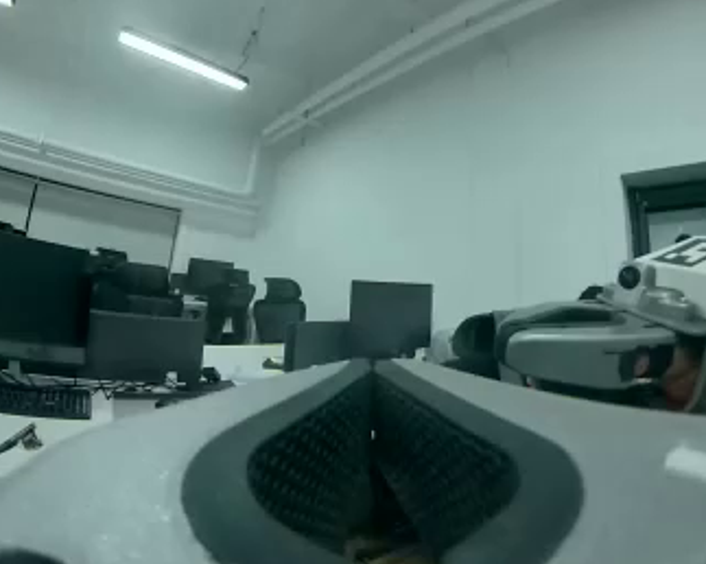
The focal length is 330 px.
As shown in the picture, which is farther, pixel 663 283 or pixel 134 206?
pixel 134 206

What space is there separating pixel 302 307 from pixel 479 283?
1.317 meters

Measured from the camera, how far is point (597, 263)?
4.697 ft

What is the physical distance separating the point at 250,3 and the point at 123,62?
6.643 ft

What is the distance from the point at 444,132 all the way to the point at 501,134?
0.488 metres

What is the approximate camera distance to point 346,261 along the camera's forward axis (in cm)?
303.6

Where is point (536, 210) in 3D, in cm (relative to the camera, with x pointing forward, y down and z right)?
(169.3, -37.1, 105.0)

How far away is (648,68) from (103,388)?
279.6 cm

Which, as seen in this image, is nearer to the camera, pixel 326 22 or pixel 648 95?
pixel 648 95

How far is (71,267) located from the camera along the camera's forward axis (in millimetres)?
840

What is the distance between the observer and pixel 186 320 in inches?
47.48

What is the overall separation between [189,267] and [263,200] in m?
1.413

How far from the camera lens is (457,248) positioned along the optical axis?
212.0 cm

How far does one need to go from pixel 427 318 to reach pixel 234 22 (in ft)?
10.120

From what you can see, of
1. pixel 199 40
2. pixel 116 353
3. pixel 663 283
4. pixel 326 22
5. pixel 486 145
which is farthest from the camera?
pixel 199 40

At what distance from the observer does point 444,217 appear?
2209mm

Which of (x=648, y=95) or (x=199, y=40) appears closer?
(x=648, y=95)

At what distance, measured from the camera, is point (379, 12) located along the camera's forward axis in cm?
216.4

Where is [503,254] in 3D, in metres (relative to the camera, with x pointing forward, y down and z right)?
(1.862, -0.139, 0.899)

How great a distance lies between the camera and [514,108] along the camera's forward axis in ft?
5.810

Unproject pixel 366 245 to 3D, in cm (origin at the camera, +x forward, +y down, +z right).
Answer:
(284.0, -30.8, 11.2)

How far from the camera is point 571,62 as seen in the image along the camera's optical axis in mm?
1441

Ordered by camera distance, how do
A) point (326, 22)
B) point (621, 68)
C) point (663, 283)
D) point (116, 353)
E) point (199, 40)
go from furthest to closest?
point (199, 40) > point (326, 22) > point (621, 68) > point (116, 353) > point (663, 283)
